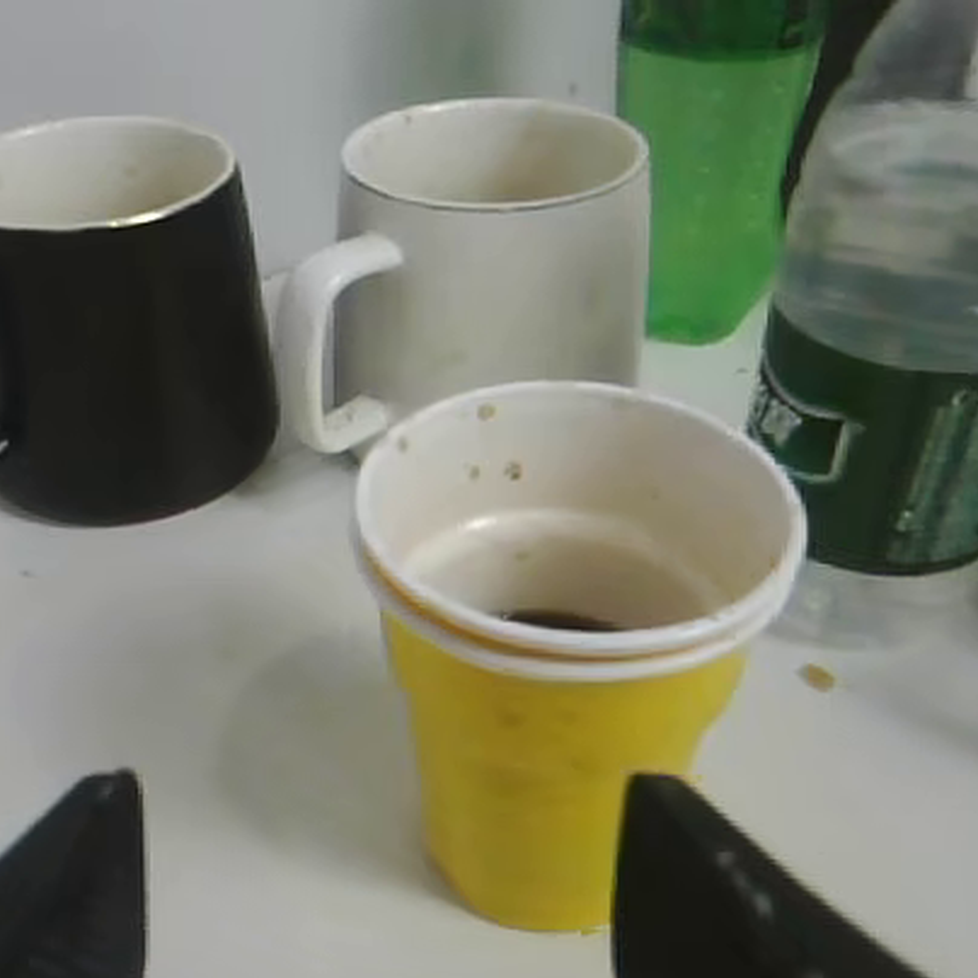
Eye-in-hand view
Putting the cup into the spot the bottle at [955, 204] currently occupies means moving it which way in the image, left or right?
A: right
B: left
A
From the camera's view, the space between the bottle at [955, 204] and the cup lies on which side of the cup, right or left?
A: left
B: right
B
